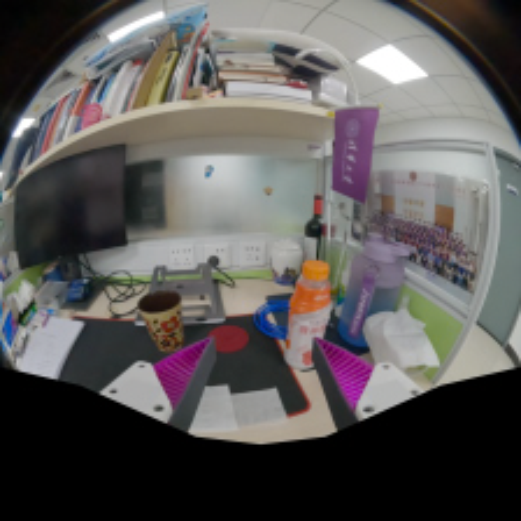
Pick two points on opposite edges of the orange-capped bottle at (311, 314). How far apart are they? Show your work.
Actual size: about 6.3 cm
Edges: (288, 312), (330, 317)
Size in pixels = sqrt((330 - 288)^2 + (317 - 312)^2) = 42 px
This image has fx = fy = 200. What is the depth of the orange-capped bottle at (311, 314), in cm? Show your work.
Depth = focal length * actual size / size in pixels = 200 * 6.3 / 42 = 30.0 cm
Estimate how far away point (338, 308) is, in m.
0.487
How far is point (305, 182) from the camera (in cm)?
68.1
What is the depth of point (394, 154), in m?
0.356
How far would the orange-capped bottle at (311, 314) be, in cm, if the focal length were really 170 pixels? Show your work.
Depth = focal length * actual size / size in pixels = 170 * 6.3 / 42 = 25.5 cm
